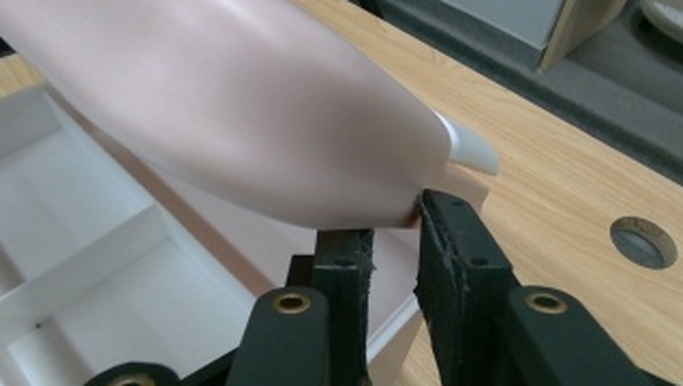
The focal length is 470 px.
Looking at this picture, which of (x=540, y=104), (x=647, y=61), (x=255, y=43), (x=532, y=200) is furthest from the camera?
(x=647, y=61)

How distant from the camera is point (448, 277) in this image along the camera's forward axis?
79 mm

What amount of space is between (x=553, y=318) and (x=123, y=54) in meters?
0.077

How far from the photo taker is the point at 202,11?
0.072m

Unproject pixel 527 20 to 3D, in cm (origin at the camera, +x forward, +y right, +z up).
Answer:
(148.7, 60.1, 55.6)

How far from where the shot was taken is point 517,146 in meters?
0.416

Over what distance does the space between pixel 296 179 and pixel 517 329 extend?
0.139 ft

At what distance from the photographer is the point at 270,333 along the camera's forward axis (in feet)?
0.207

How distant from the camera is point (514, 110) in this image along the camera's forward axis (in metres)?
0.451

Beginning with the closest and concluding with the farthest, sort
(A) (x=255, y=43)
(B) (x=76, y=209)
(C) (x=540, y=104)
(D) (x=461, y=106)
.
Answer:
(A) (x=255, y=43) → (B) (x=76, y=209) → (D) (x=461, y=106) → (C) (x=540, y=104)

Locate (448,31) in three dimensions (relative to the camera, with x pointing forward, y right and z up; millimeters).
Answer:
(1684, 390, 587)

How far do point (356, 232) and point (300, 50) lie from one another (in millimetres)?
37

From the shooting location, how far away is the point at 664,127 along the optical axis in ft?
4.500

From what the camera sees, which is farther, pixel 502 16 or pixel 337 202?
pixel 502 16

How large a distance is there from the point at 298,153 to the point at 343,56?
0.058 ft

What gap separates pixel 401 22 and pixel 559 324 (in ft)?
5.842

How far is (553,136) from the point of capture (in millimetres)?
428

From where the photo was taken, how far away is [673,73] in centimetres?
155.6

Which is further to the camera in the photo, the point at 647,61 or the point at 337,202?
the point at 647,61

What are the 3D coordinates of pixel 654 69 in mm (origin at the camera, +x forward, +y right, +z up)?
(1566, 1074, 423)

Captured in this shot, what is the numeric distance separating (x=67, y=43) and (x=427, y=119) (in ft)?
0.219

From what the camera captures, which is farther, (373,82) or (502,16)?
(502,16)

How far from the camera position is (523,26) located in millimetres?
1510
